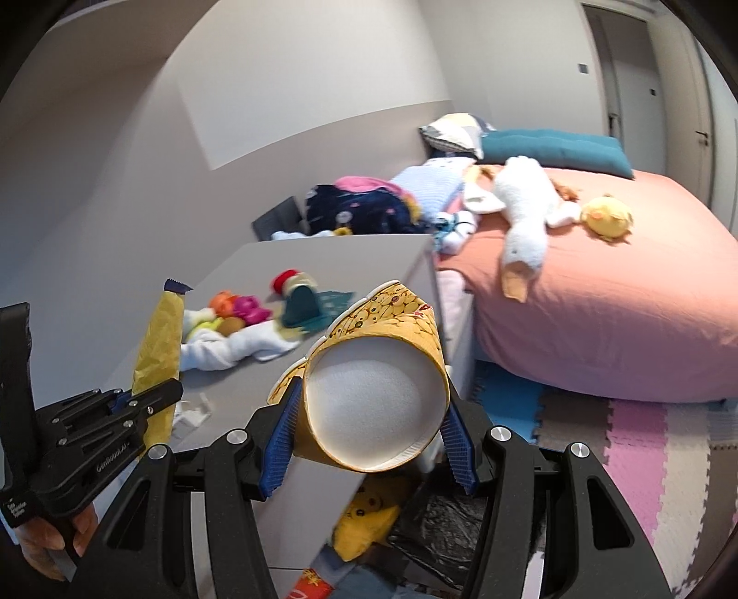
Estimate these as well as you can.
In this image, the depth of the paper cup @ (378, 406) is roughly 4 inches.
The depth of the bed @ (600, 332) is 24 inches.
In this photo, of pixel (182, 355) and pixel (300, 545), the more distant one is pixel (182, 355).
Pixel (459, 325) is at a depth of 28 inches.
Pixel (559, 139) sits deeper in the scene than pixel (293, 404), by 47 inches.
In camera coordinates, pixel (400, 436) has a depth of 4 inches.
In camera coordinates, pixel (518, 274) has a depth of 27 inches.
